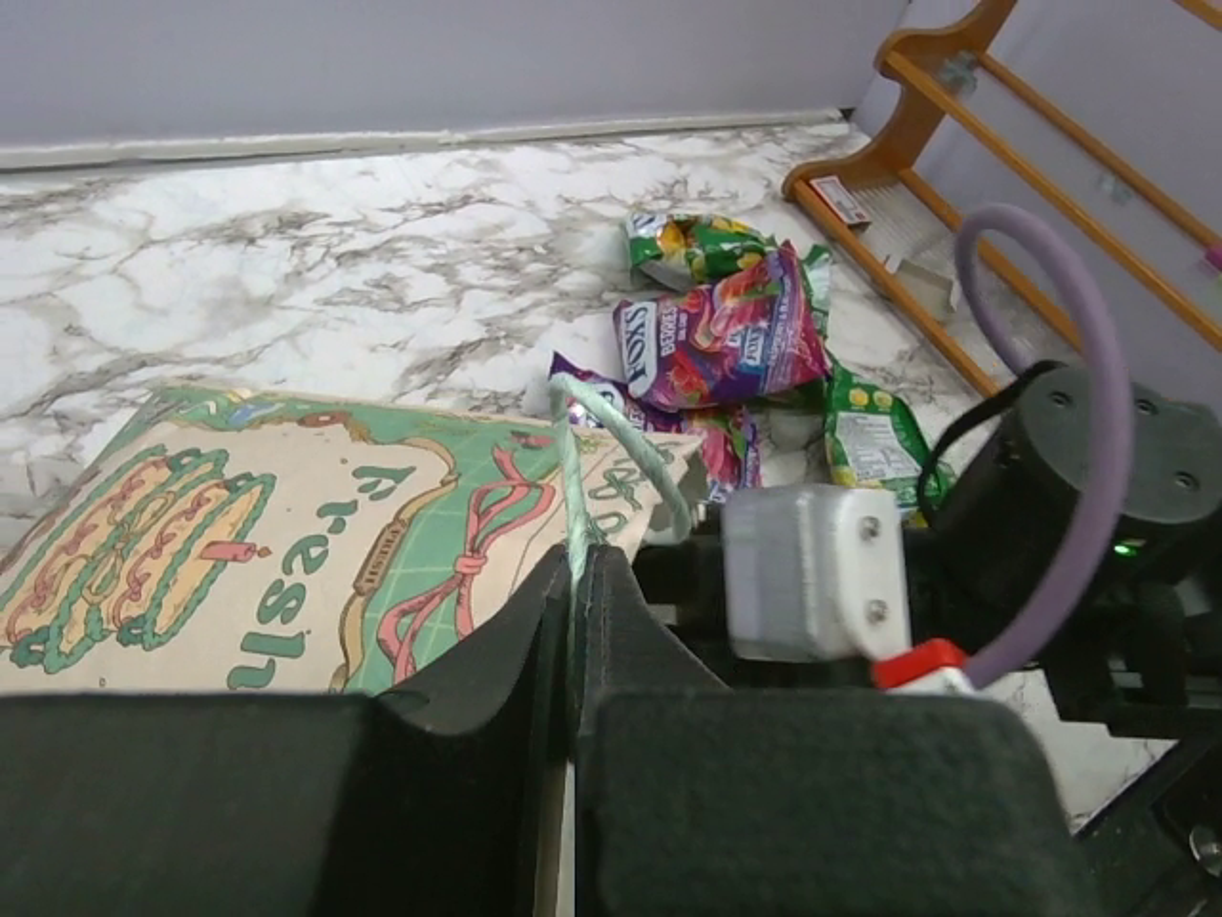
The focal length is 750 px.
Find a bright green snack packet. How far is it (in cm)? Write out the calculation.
Position in the image: (676, 249)
Edge pixels: (629, 250), (763, 256)
Size in pixels = √((763 − 629)² + (256 − 250)²) = 134 px
True size ≈ 10.2 cm
Distance from the camera = focal length × true size / size in pixels = 750 × 10.2 / 134 = 57.1 cm
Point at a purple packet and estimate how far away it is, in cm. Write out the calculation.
Position in the image: (728, 342)
Edge pixels: (625, 370), (809, 308)
Size in pixels = √((809 − 625)² + (370 − 308)²) = 194 px
True size ≈ 13.0 cm
Distance from the camera = focal length × true size / size in pixels = 750 × 13.0 / 194 = 50.3 cm
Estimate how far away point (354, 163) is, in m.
0.64
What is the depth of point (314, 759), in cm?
3.1
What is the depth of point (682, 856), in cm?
2.9
